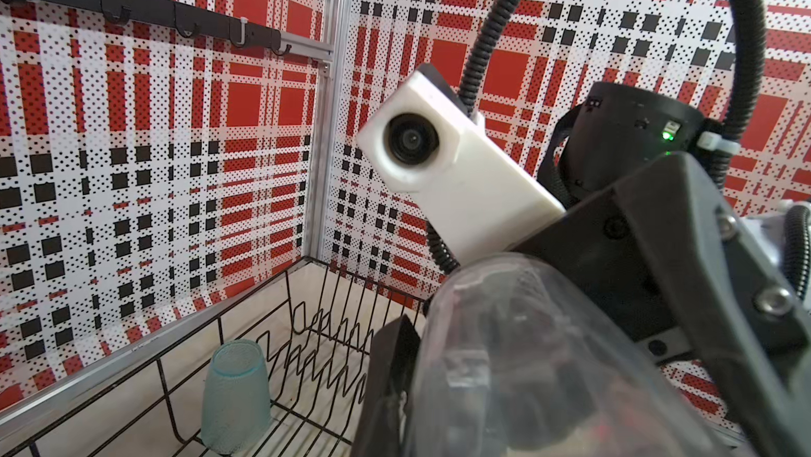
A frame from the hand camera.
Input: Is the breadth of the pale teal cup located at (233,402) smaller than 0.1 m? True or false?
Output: True.
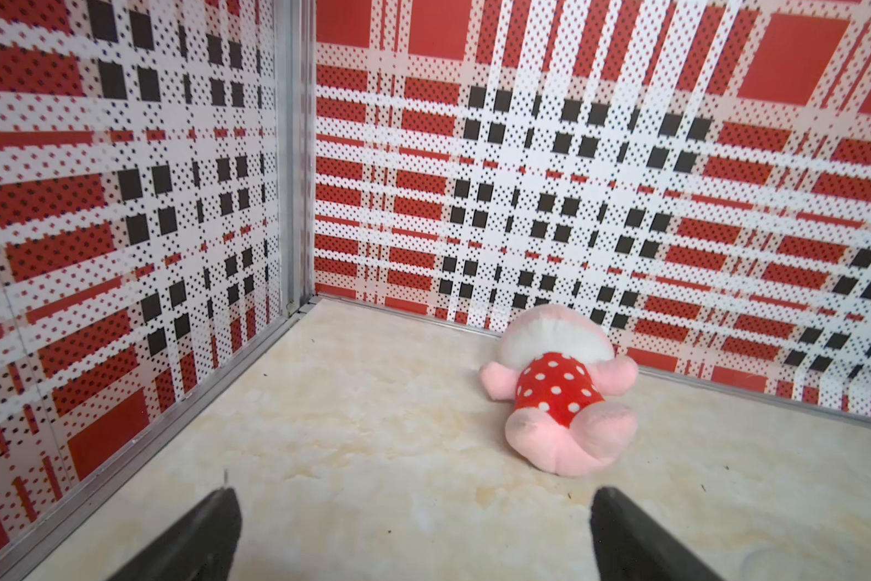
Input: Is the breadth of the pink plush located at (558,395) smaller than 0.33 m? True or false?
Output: True.
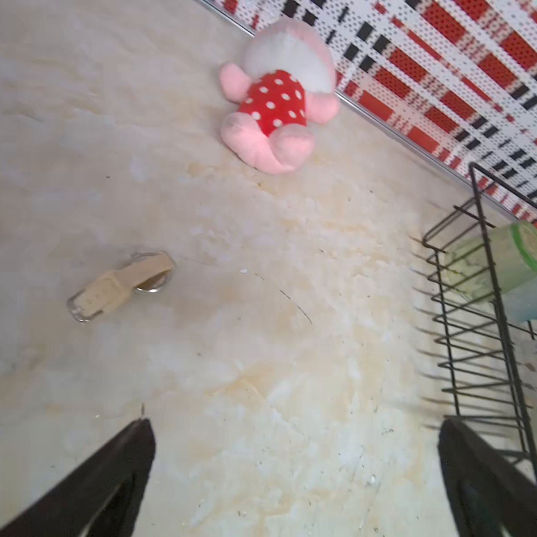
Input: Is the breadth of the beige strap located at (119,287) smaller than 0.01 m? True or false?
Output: False.
